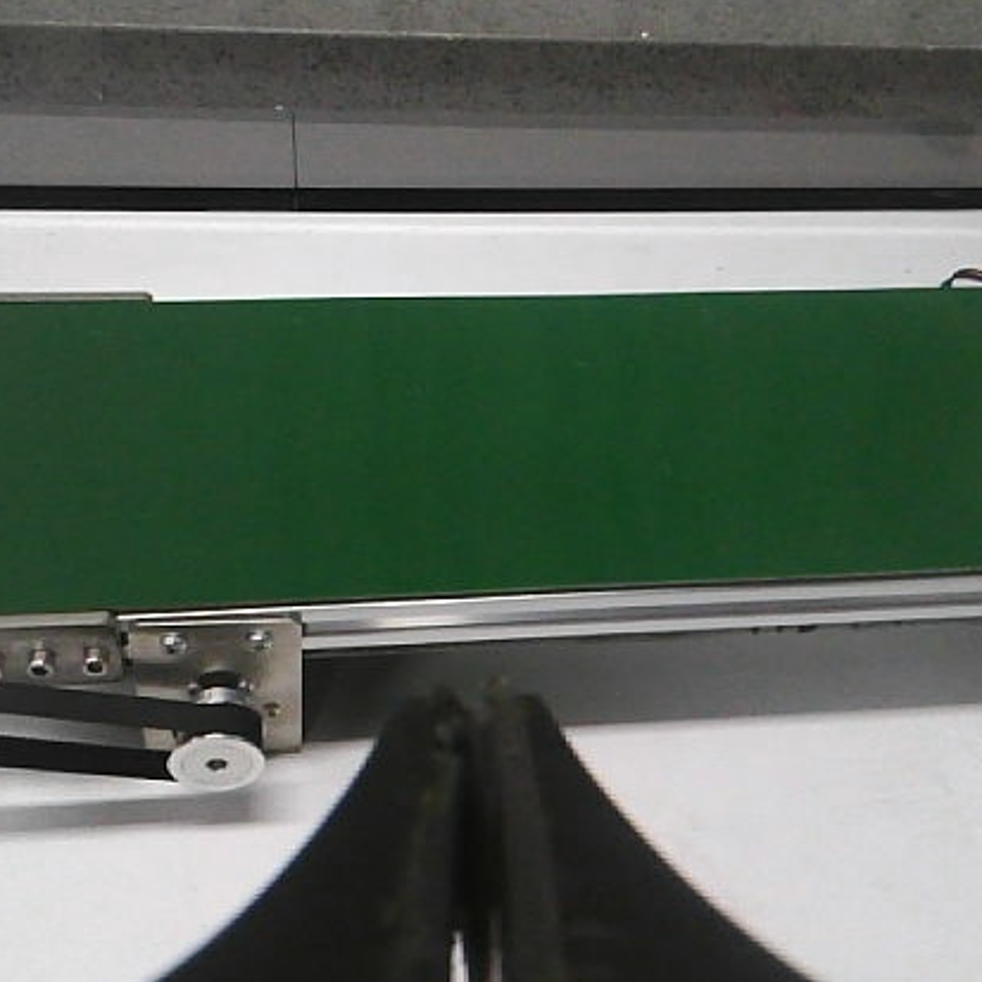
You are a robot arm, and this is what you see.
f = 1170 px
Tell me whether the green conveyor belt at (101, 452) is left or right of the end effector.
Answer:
left
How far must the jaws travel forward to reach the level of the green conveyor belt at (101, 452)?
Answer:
26.8 cm
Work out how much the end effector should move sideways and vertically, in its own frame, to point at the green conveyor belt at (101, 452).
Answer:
11.5 cm to the left and 4.4 cm down
